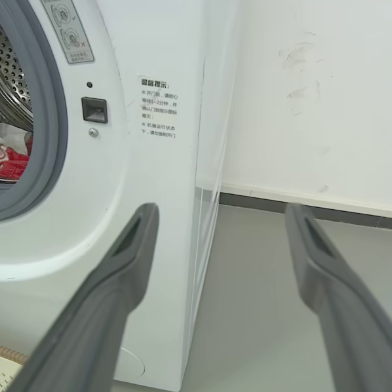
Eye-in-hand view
Q: Which is more close to camera, the spot at pixel column 273, row 140 or the spot at pixel column 54, row 95?
A: The spot at pixel column 54, row 95.
Q: Which is more close to camera, the spot at pixel column 178, row 74 or the spot at pixel column 196, row 364?
A: The spot at pixel column 178, row 74.
Q: Which is more close to camera, the spot at pixel column 60, row 258 or the spot at pixel column 93, row 160?
A: The spot at pixel column 93, row 160.
Q: Distance of the spot at pixel column 191, row 198 from the lens? Round it. Say it as you would aloud.
A: Thirty-one centimetres.
Q: How far would I have to move to get from the spot at pixel column 191, row 198 to the spot at pixel column 178, row 74 in a straight line? Round it. Say it as you would aloud.
A: Eleven centimetres.
